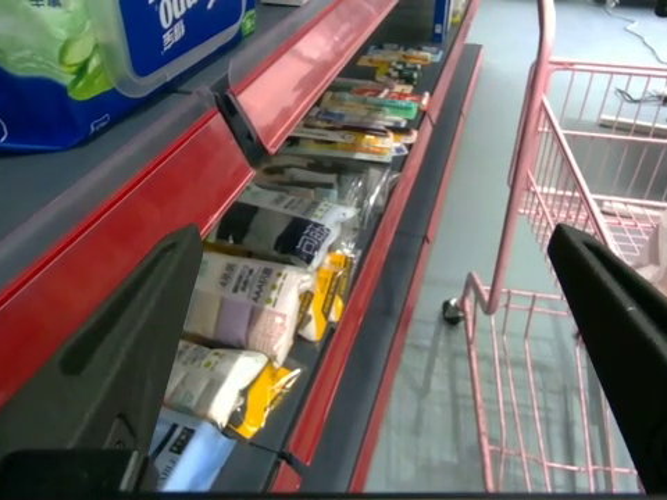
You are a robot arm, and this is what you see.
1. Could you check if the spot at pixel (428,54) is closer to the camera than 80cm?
No
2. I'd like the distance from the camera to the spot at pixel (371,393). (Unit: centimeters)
The spot at pixel (371,393) sits about 97.7cm away.
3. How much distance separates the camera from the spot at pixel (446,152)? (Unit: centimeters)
It's roughly 159.7cm from the lens.
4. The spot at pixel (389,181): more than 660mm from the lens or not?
Yes
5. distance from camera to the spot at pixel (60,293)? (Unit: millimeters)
152mm.
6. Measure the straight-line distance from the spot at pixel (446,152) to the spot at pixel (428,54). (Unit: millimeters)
Looks like 364mm.
